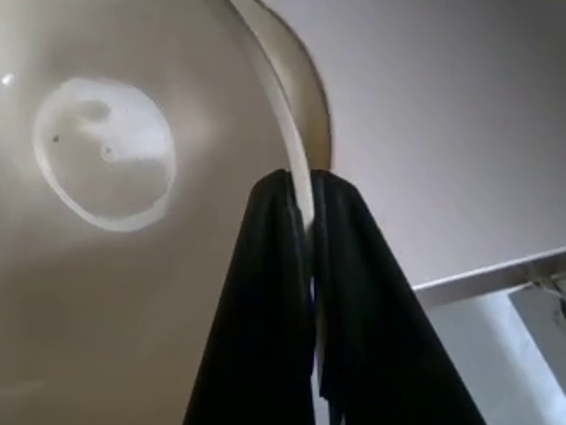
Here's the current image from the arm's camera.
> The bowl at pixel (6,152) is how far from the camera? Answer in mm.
193 mm
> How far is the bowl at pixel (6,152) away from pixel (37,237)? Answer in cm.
3.1 cm
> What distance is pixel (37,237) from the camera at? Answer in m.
0.195 m
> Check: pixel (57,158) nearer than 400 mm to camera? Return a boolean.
true
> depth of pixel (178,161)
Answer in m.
0.189 m
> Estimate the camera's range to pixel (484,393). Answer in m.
0.576 m
